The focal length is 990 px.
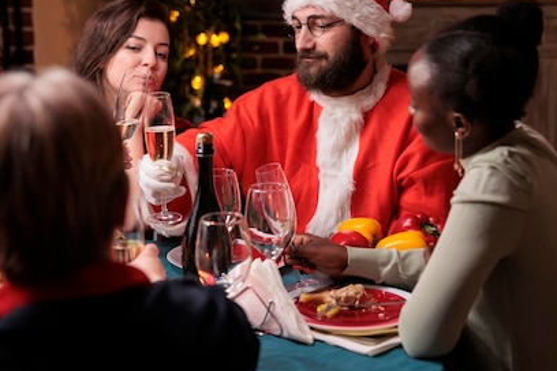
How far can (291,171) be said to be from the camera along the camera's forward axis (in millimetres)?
2581

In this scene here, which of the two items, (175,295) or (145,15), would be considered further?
(145,15)

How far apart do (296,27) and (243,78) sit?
2890 mm

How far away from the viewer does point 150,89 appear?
8.91 ft

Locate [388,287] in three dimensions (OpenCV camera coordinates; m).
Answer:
(0.20, 0.18, 1.81)

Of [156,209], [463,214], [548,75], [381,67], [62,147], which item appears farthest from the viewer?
[548,75]

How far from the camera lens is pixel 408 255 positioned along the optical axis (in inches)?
71.9

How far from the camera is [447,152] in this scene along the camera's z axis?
1627 mm

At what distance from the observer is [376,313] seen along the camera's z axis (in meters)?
1.67

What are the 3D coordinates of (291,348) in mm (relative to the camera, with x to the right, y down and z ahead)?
(20, 257, 1571)

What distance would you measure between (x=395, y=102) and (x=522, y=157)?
39.9 inches

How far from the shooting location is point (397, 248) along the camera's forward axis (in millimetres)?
1887

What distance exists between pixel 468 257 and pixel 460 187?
11 cm

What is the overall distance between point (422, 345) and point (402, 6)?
53.6 inches

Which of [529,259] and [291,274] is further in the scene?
[291,274]

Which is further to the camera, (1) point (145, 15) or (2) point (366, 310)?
(1) point (145, 15)

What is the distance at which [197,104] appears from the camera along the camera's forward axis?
4.86 meters

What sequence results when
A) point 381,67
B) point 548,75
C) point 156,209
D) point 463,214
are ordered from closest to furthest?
point 463,214
point 156,209
point 381,67
point 548,75

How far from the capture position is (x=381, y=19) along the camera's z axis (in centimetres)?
263

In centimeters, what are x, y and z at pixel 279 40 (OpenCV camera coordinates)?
(0, -81, 549)

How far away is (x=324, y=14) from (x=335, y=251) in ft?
3.24

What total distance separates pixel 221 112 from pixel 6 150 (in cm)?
404

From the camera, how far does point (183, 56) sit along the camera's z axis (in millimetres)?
4831
